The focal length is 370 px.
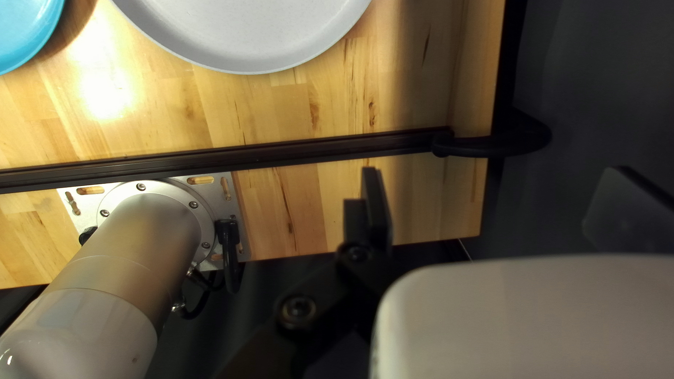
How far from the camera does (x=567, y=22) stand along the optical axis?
382 mm

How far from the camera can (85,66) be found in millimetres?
346

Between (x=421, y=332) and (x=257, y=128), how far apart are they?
0.342 metres

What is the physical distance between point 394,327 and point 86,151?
1.372 ft

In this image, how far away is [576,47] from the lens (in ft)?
1.231

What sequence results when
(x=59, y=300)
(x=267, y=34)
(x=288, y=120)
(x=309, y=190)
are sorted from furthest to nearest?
(x=309, y=190) → (x=288, y=120) → (x=267, y=34) → (x=59, y=300)

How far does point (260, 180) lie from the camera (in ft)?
1.338

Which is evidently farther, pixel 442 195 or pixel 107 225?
pixel 442 195

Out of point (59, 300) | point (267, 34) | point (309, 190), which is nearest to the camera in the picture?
point (59, 300)

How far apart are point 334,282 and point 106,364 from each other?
224 mm

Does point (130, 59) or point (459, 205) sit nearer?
point (130, 59)

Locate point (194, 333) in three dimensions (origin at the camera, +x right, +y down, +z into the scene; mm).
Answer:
(-187, 197, 504)

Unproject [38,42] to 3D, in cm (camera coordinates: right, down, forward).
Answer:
(-25.8, -12.7, 32.5)

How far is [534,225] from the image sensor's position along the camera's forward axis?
18.46 inches

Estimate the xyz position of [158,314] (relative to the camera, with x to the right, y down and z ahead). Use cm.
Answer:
(-14.0, 10.2, 29.9)

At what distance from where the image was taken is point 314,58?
0.353 metres

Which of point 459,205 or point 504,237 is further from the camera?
point 504,237

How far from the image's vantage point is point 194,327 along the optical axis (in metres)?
0.511

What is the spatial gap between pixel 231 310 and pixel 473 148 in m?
0.387

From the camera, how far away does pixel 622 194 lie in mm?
129

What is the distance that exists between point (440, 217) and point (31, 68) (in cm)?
44.7

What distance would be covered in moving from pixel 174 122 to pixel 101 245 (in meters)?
0.135

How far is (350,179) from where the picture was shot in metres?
0.414
